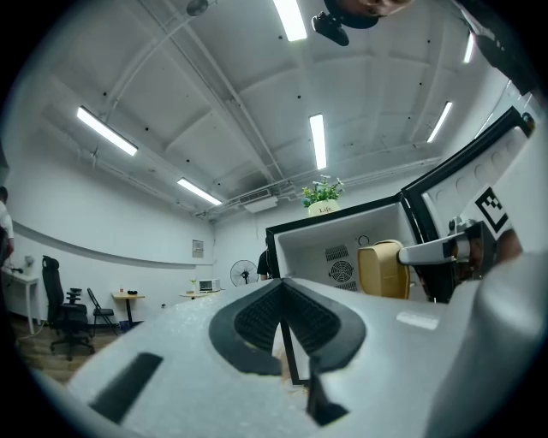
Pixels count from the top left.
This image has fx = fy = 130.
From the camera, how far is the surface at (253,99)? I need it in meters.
The surface at (253,99) sits about 1.70 m away.
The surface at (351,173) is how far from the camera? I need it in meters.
Depth: 3.45 m.
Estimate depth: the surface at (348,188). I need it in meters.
About 3.39 m.
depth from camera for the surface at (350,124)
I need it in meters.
The surface at (350,124) sits about 2.39 m away.
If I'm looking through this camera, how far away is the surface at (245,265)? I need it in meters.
The camera is 3.63 m from the surface at (245,265).
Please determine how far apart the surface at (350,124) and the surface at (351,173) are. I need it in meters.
About 1.45 m, straight-line.
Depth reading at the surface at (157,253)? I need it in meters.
2.41 m or so.
